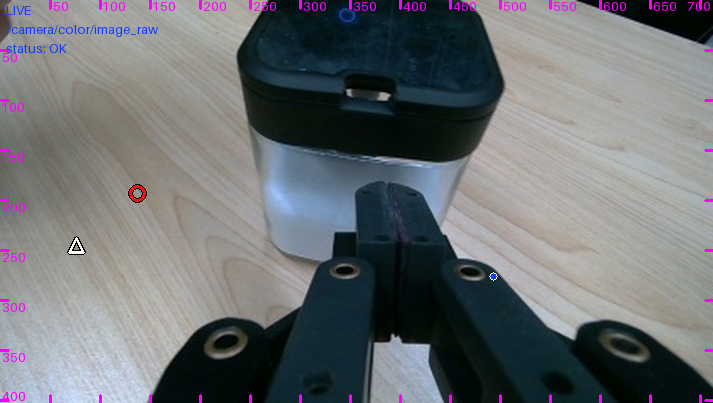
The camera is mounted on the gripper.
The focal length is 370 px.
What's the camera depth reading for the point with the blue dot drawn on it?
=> Approximately 7.3 centimetres
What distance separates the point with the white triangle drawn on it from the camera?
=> Approximately 15.1 centimetres
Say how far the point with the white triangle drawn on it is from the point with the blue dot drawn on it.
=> Approximately 16.3 centimetres
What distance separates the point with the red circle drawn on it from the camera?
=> Approximately 17.1 centimetres
